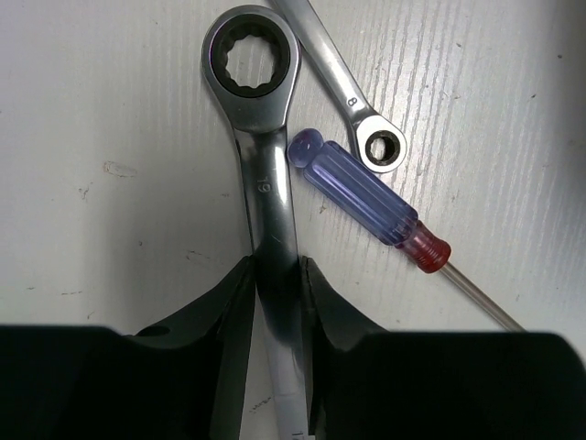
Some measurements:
viewer distance to the spot at pixel x=321, y=195 ... 14.3 centimetres
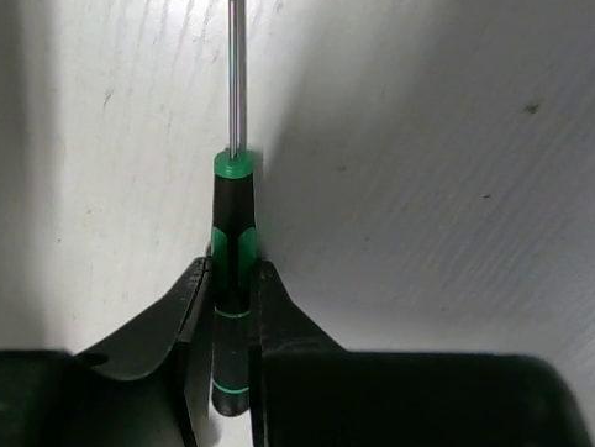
viewer distance to the spot at pixel x=552, y=336 ... 15.1 centimetres
